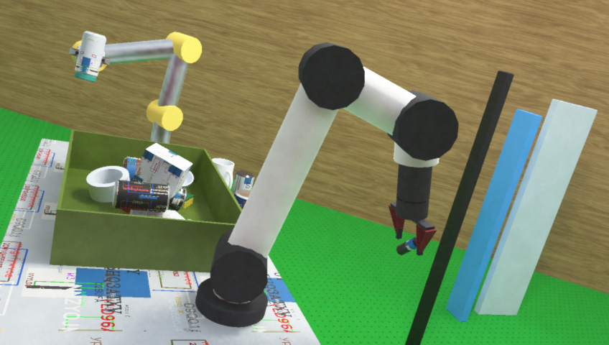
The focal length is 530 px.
the box near (163, 168) depth (from camera) = 1.30 m
closest to lens, the battery near (407, 246) or the can near (141, 196) = The battery
pixel (24, 198) depth estimate = 1.31 m
pixel (263, 246) camera range = 0.99 m
which farther pixel (154, 265) or pixel (141, 42) = Pixel (141, 42)
